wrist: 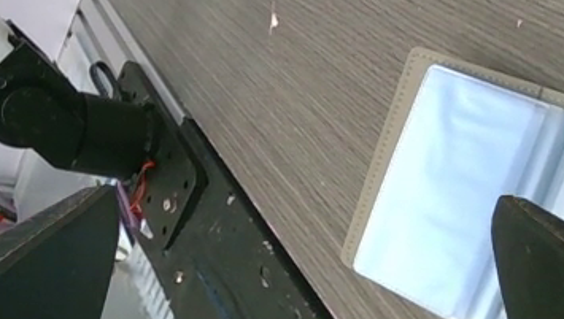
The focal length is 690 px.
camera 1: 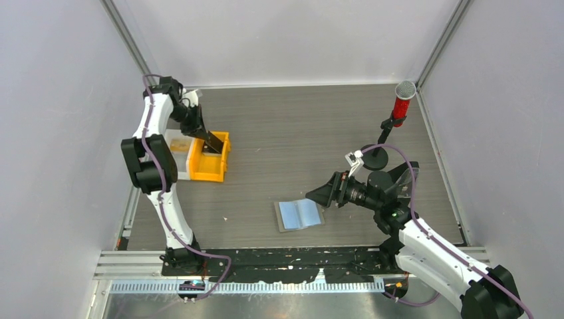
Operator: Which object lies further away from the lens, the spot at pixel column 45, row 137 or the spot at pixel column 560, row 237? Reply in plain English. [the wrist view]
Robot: The spot at pixel column 45, row 137 is deeper.
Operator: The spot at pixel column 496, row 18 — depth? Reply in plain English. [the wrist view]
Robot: Estimated at 30.2 cm.
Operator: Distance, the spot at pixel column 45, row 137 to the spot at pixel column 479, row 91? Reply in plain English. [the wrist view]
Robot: Around 32.3 cm.
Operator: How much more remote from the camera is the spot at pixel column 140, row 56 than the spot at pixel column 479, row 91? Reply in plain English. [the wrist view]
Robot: Looks like 35.8 cm.
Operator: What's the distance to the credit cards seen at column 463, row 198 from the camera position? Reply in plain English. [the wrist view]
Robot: Around 27.1 cm.
